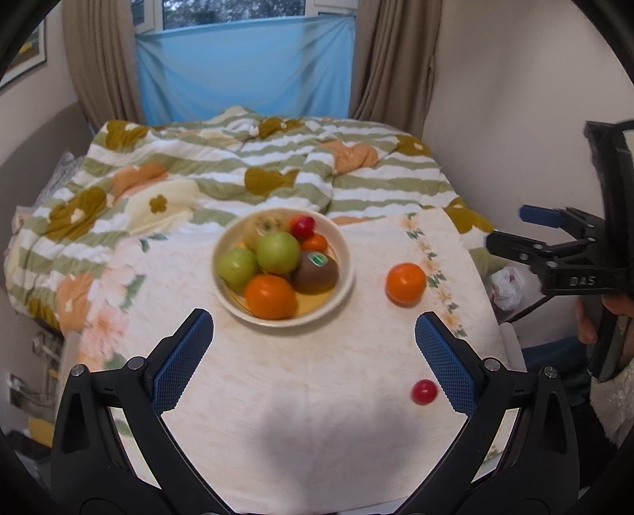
Operator: What's the range from the camera to the kiwi at column 316, row 271 (centimeters)?
Robot: ~30.1 cm.
Operator: Find the depth of the cream bowl at column 341, row 285. Use centimeters.
Robot: ~30.9 cm.
Operator: Compute the depth of the spot at column 468, row 197 in camera coordinates. Use centimeters.
Robot: ~93.2 cm.
Operator: In the actual world, the cream bowl at column 341, row 285 is how far from the kiwi at column 316, row 271 (centimeters)?
Robot: ~3.8 cm.
Operator: Camera-to-spot at column 336, row 56 range (centimeters)?
Robot: ~112.4 cm.
